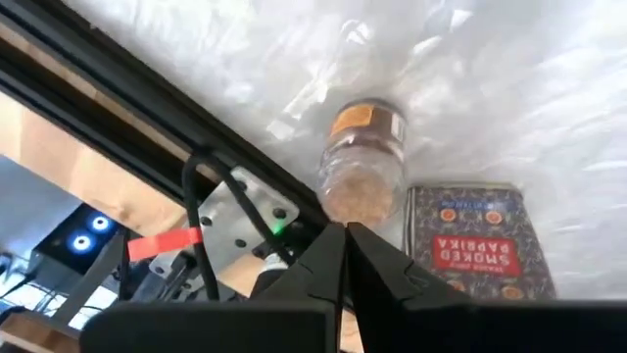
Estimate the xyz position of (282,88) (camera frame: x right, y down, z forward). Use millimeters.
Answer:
(-19, -50, 175)

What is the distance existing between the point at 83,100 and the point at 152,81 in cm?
6.5

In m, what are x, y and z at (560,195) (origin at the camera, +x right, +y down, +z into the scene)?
(0.141, 0.009, 0.181)

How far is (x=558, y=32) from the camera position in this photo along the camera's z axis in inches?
5.13

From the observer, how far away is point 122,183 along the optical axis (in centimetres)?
27.0

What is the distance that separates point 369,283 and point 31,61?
24.6 centimetres

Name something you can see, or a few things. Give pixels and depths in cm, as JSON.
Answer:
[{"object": "small round jar", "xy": [362, 161], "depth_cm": 13.3}]

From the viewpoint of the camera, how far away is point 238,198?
195 mm

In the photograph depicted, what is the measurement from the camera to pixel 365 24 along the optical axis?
0.473ft

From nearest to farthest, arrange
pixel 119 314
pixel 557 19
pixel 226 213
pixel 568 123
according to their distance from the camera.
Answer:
pixel 119 314 < pixel 557 19 < pixel 568 123 < pixel 226 213

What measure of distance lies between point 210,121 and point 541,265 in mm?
191

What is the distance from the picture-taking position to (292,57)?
0.531 feet

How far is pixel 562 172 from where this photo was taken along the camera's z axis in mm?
171

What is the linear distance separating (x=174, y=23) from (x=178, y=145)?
69 millimetres

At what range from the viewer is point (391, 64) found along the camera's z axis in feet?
0.504

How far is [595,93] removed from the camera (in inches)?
5.60

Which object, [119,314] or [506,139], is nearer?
[119,314]

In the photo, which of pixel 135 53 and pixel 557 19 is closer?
pixel 557 19
